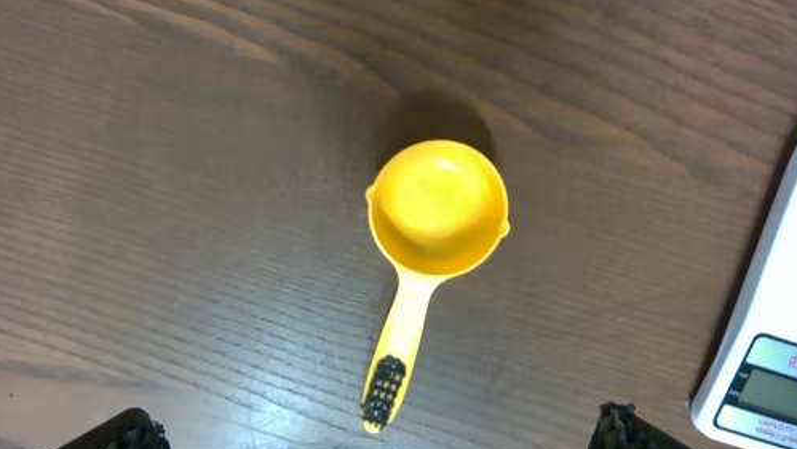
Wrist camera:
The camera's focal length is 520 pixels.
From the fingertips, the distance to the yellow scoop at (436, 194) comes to 187 mm.
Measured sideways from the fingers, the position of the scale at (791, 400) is 213 mm to the right.
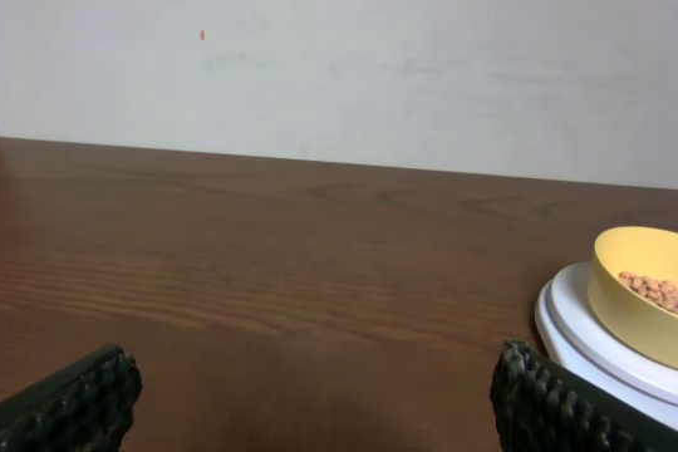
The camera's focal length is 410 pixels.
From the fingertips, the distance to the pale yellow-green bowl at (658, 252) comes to 359 mm.
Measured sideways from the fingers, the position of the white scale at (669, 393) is 223 mm to the right.
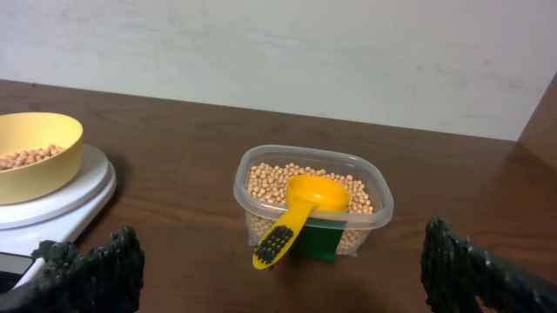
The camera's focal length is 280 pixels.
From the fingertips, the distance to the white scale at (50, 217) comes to 284 mm.
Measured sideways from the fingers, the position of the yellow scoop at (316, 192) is 44 mm to the right.
